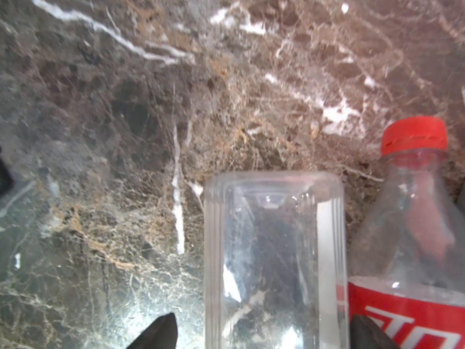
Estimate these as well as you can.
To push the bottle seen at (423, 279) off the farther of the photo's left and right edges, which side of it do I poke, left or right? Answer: right
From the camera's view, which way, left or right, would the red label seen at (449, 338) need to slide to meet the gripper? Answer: left
